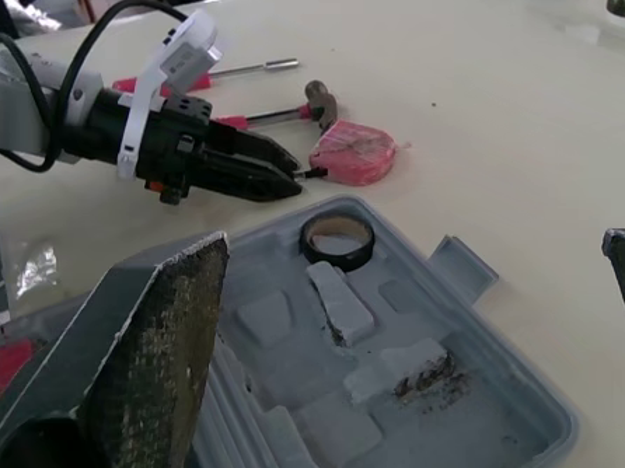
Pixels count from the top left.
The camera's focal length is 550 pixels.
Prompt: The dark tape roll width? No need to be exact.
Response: 5 cm

